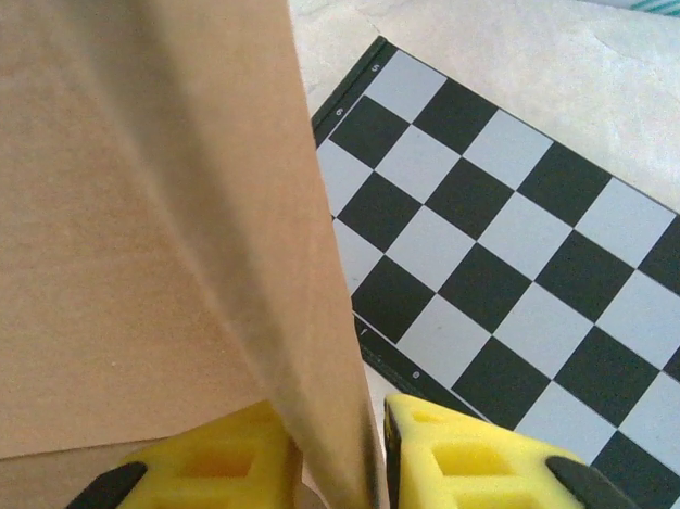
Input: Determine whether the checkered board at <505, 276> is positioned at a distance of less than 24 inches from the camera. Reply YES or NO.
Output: YES
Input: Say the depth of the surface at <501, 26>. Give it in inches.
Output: 13 inches
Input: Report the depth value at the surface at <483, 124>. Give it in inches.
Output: 11 inches
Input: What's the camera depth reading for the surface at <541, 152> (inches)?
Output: 10 inches
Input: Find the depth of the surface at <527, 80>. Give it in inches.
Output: 12 inches
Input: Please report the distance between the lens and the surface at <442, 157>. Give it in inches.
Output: 11 inches
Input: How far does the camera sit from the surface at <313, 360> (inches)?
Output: 2 inches
